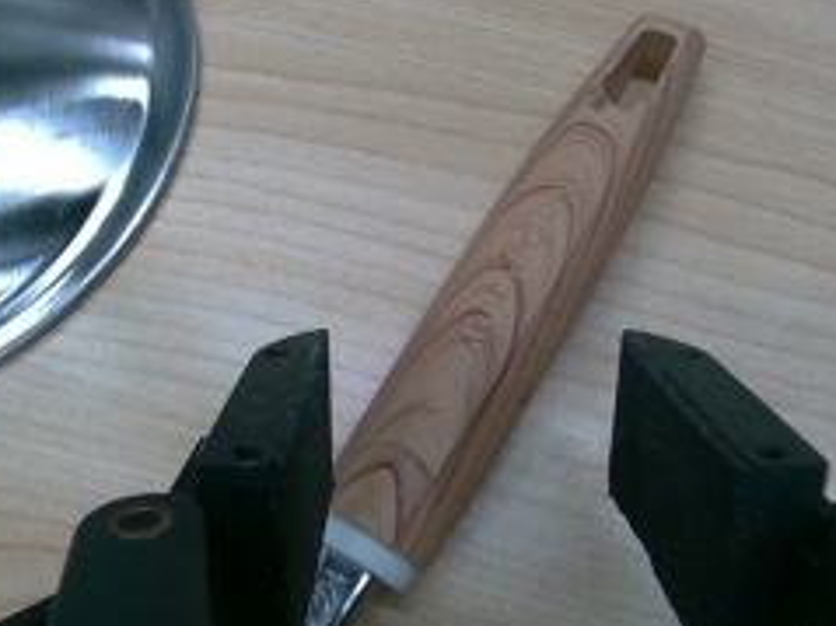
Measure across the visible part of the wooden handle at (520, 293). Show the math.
Physical size ≈ 2.2 cm
Endpoints: (461, 259), (573, 324)
Size in pixels = √((573 - 461)² + (324 - 259)²) = 129 px
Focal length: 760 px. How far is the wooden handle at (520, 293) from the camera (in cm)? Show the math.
Depth = focal length · physical size / size in pixels = 760 · 2.2 / 129 = 13.0 cm
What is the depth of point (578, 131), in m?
0.140
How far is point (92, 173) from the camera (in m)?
0.155
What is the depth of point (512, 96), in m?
0.160
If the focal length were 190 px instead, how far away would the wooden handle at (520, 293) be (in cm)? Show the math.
Depth = focal length · physical size / size in pixels = 190 · 2.2 / 129 = 3.2 cm
